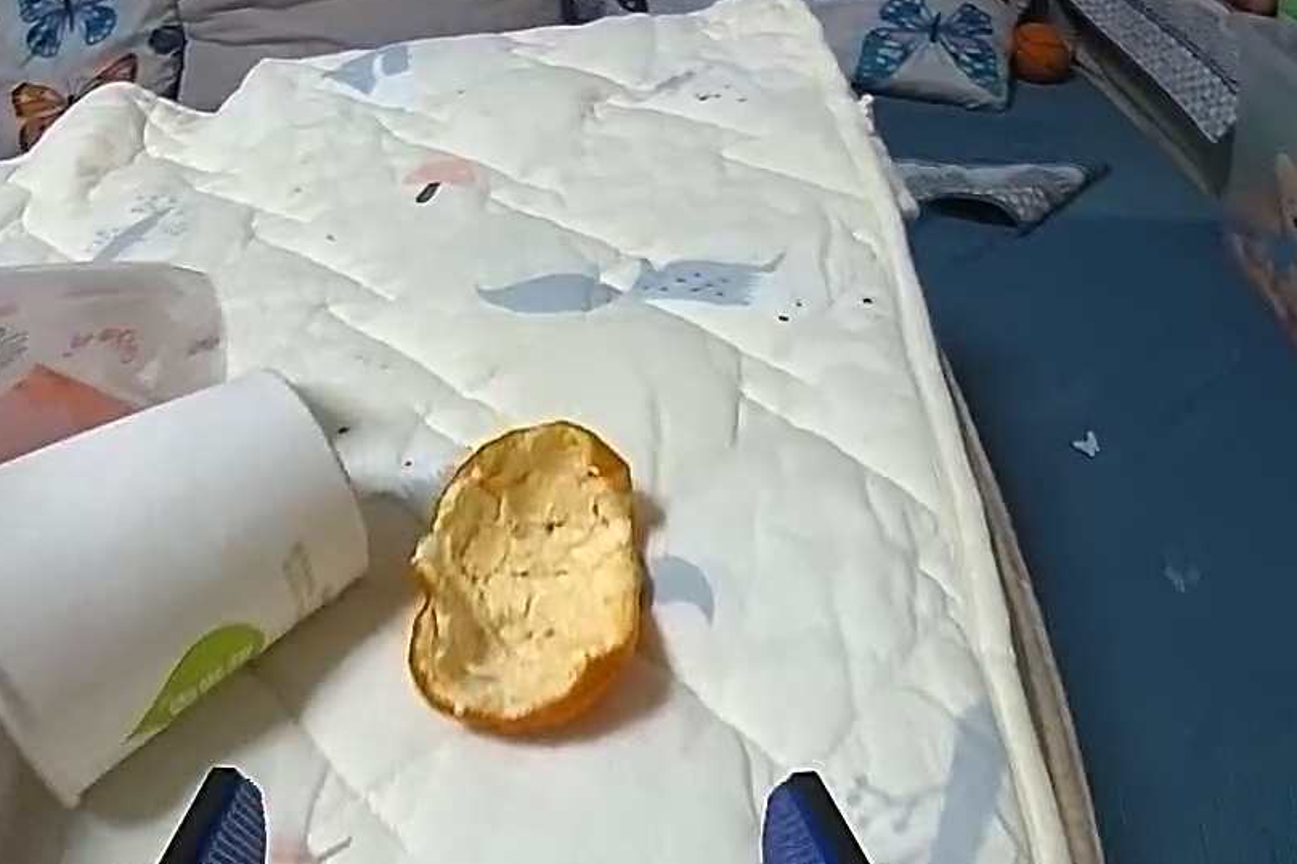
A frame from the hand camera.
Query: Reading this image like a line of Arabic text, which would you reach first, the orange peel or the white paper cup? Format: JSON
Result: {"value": "the orange peel"}
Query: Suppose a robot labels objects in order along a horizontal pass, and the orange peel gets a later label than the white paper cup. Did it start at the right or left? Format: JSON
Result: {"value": "left"}
